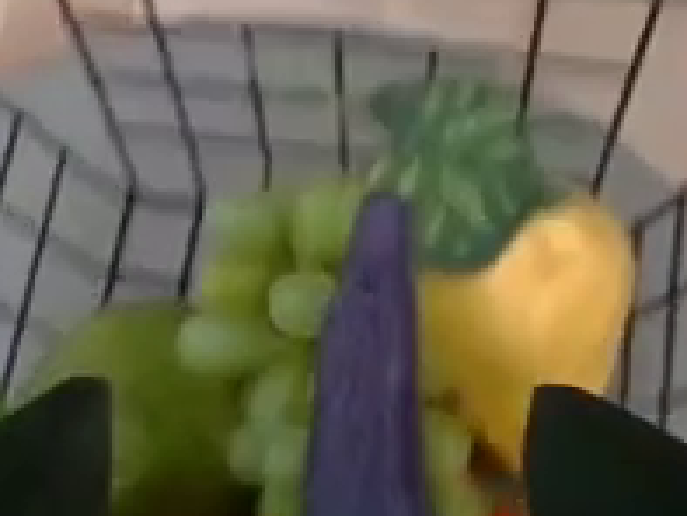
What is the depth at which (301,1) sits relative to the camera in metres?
0.45

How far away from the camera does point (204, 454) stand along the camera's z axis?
1.017 feet

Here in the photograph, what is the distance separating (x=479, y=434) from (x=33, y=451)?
0.26 m

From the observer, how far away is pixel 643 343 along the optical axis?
0.39 metres

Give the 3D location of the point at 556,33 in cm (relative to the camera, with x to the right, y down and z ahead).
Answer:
(7.9, -8.5, 43.7)

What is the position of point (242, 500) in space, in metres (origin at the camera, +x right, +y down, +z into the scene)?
(-0.029, 0.068, 0.319)

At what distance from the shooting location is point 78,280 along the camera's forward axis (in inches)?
15.94

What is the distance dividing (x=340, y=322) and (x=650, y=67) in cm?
21.9

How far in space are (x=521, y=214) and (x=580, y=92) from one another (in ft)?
0.40

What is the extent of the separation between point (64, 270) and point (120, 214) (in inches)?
1.16

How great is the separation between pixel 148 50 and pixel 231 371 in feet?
0.60

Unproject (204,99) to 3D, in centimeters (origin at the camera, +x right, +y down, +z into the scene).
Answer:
(-5.5, -6.1, 43.1)

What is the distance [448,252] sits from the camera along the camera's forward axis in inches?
12.43

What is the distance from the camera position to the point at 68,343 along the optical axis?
332 mm

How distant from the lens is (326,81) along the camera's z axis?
1.413ft

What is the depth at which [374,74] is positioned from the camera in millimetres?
432

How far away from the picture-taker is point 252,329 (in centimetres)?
30.0
